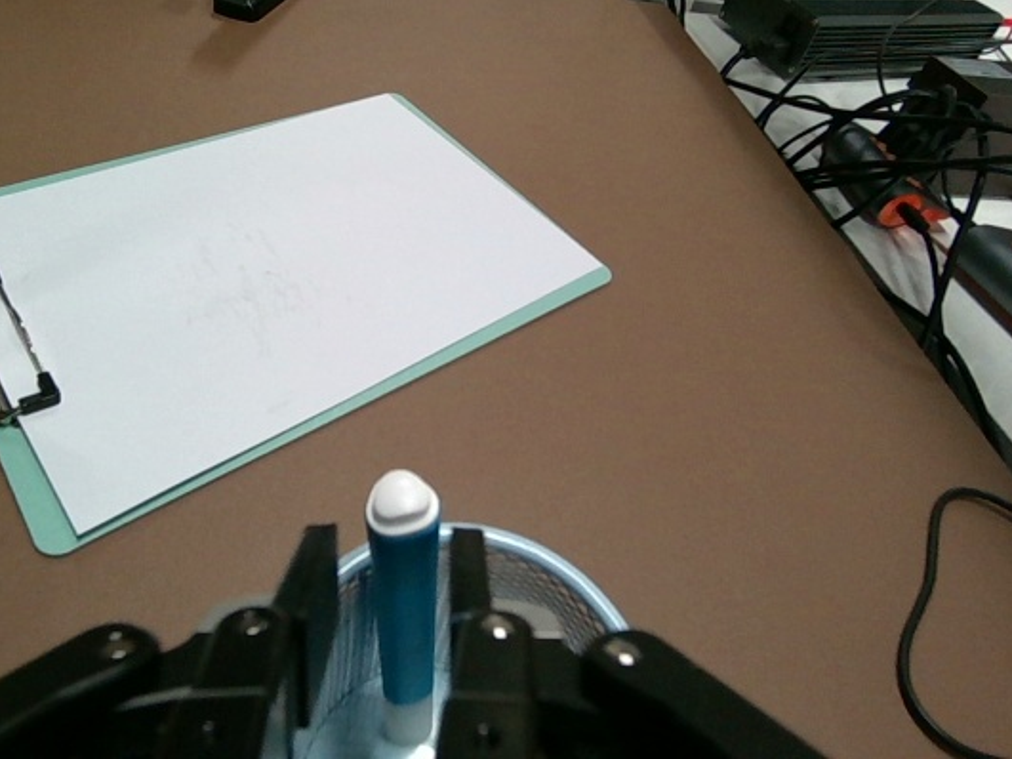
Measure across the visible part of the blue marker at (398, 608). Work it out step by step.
True span ~ 1.4 cm
Edge pixels: (374, 608), (437, 608)
Span in the image = 437 - 374 = 63 px
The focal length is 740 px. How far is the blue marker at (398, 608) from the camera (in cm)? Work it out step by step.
Depth = focal length * true span / span in the image = 740 * 1.4 / 63 = 16.4 cm
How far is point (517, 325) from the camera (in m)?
0.380
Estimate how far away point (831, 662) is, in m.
0.279
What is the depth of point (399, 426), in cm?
32.7
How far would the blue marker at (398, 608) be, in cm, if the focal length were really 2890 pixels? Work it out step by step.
Depth = focal length * true span / span in the image = 2890 * 1.4 / 63 = 64.2 cm
